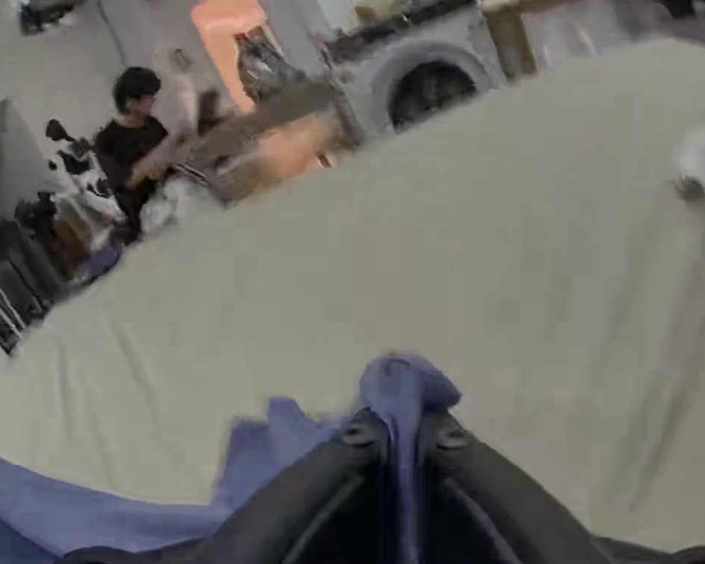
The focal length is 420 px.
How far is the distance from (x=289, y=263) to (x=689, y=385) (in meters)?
0.582

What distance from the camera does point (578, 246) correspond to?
1.314 ft

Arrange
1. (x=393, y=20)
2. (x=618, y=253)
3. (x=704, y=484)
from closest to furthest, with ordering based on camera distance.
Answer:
(x=704, y=484), (x=618, y=253), (x=393, y=20)

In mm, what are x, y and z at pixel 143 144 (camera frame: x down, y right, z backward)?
(-639, -1048, -1860)

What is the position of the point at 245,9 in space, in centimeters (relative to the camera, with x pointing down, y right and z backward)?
(-416.3, -178.7, -556.3)

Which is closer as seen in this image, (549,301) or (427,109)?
(549,301)

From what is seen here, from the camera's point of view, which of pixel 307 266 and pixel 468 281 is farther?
pixel 307 266

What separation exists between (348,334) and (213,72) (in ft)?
22.753

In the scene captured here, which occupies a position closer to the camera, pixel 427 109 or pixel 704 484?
pixel 704 484

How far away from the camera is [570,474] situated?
248 mm

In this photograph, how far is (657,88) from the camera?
1.872ft

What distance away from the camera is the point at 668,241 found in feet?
1.099

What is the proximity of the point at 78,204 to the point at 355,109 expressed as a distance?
15.368 feet

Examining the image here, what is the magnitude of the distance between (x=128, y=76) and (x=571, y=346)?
2129 millimetres

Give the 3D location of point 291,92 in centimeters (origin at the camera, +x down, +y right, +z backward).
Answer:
(-76.6, -26.3, -160.8)

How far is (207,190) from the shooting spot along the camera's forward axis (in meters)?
1.960

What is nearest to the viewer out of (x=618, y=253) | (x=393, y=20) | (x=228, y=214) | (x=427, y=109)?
(x=618, y=253)

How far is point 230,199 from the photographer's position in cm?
196.4

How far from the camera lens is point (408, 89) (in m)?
1.475

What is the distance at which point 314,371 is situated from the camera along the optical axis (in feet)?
1.511

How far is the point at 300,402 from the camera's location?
0.433 meters

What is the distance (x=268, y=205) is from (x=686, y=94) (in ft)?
3.027

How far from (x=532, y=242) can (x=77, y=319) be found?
111.0 centimetres
